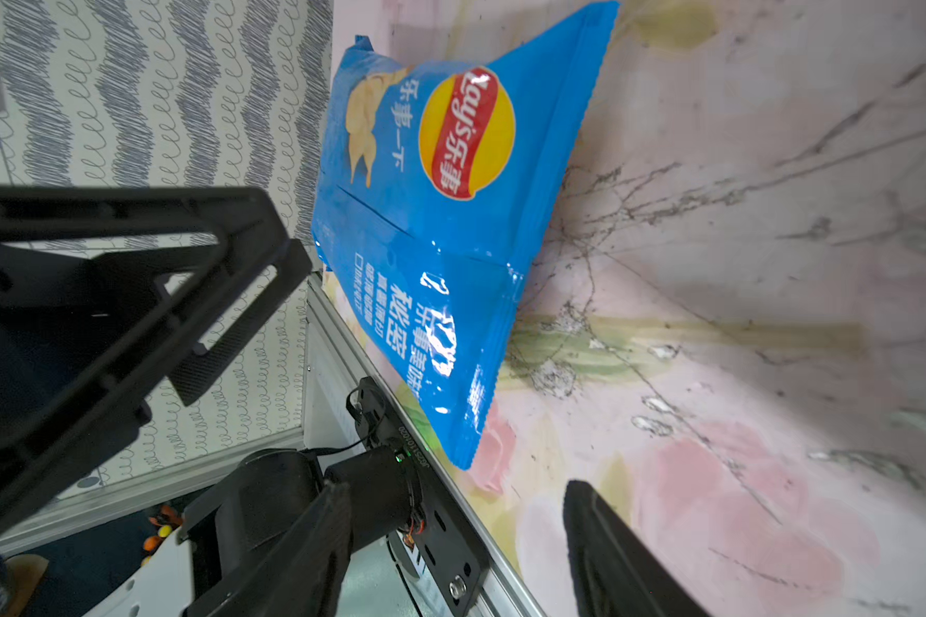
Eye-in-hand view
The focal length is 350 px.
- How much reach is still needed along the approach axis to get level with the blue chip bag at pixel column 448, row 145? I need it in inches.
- 3.0 inches forward.
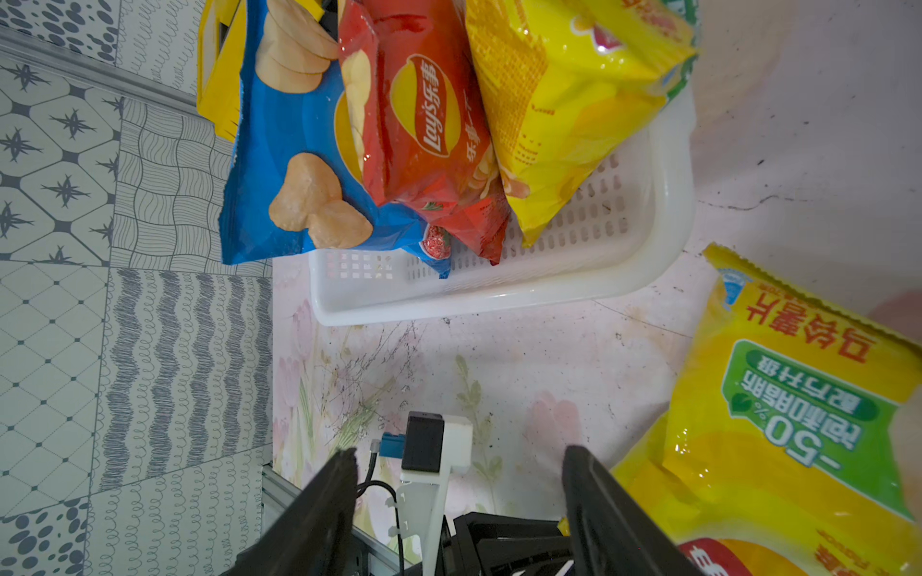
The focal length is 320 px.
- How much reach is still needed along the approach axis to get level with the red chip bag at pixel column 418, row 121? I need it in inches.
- 3.5 inches forward.
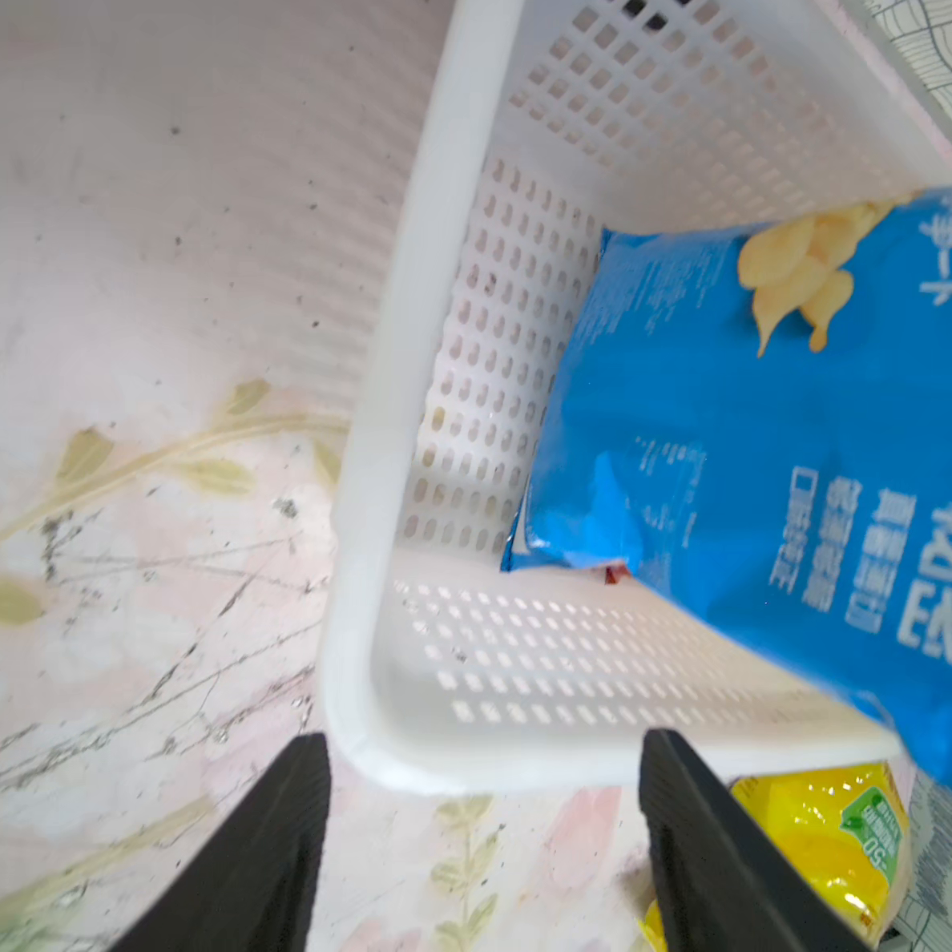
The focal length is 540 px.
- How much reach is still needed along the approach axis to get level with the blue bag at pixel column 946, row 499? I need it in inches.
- 1.8 inches forward.
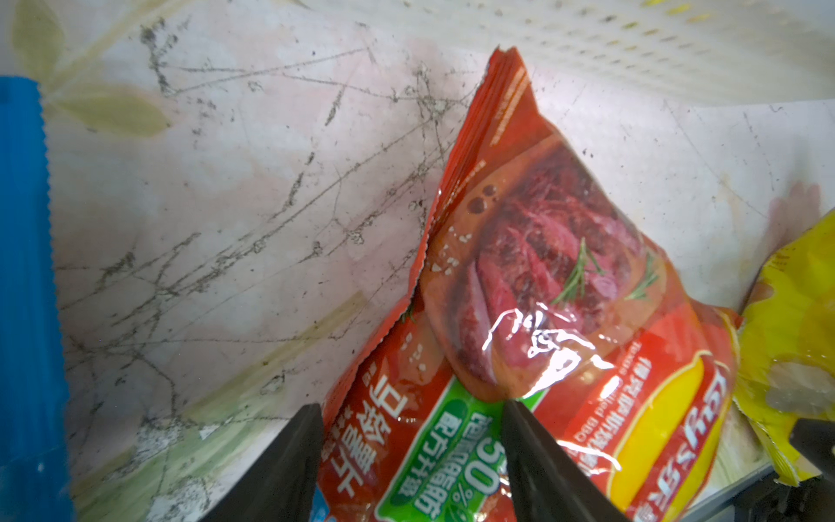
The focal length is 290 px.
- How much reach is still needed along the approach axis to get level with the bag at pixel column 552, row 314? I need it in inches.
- 0.6 inches forward.
